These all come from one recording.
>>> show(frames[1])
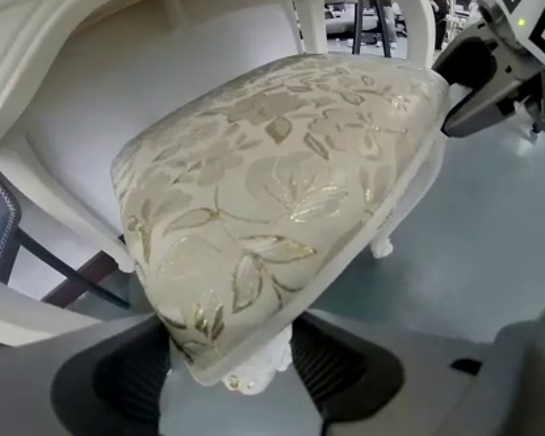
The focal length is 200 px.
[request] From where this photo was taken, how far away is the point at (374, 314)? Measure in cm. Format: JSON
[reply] {"estimate_cm": 37.4}
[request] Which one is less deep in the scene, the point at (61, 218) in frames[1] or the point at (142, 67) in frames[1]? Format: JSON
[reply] {"estimate": "point at (61, 218) in frames[1]"}
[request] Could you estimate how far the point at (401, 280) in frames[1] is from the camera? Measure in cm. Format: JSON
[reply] {"estimate_cm": 40.7}
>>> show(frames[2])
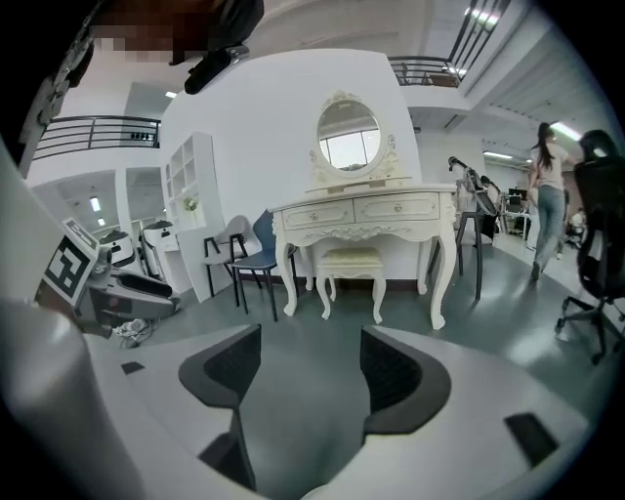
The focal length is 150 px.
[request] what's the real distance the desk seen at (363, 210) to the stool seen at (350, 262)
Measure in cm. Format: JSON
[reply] {"estimate_cm": 25.9}
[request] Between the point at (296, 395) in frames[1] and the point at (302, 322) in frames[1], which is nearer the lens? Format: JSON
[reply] {"estimate": "point at (302, 322) in frames[1]"}
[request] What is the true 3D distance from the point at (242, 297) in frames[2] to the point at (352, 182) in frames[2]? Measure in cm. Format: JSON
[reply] {"estimate_cm": 112.2}
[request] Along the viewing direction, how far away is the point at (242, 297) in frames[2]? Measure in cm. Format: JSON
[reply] {"estimate_cm": 99.6}
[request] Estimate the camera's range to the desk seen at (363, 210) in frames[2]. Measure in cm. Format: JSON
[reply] {"estimate_cm": 62.9}
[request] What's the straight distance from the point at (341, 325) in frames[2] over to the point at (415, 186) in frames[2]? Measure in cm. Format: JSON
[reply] {"estimate_cm": 79.7}
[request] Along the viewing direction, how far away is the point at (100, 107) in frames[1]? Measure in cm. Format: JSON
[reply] {"estimate_cm": 32.0}
